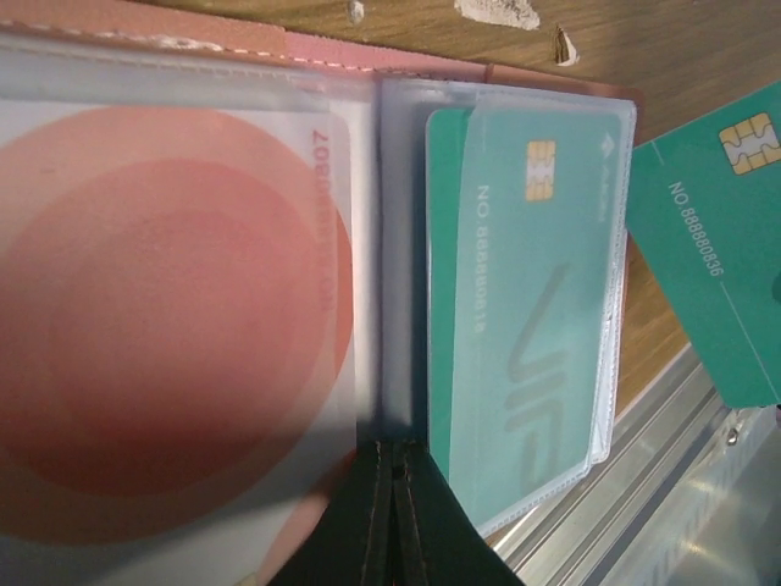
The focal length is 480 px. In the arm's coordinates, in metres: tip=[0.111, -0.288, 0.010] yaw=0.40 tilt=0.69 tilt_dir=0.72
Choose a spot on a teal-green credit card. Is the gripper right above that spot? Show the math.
Teal-green credit card: pixel (525, 222)
Where the gripper would land: (391, 469)
Gap right in the picture: about 0.026 m
Gap up in the picture: about 0.048 m
Picture right, in the arm's axes = (cos(yaw), sin(yaw)) = (cos(0.40), sin(0.40)) = (0.921, 0.389)
Picture up, in the arm's axes = (-sin(yaw), cos(yaw)) = (-0.389, 0.921)
Move = gap right * picture right + gap up * picture up = 0.026 * (0.921, 0.389) + 0.048 * (-0.389, 0.921) = (0.005, 0.054) m
Goal = tip + move = (0.111, -0.288) + (0.005, 0.054) = (0.116, -0.234) m
Length of the move = sqrt(0.005^2 + 0.054^2) = 0.054 m
Lined up (within 0.02 m)? 0.054 >= 0.02, so no
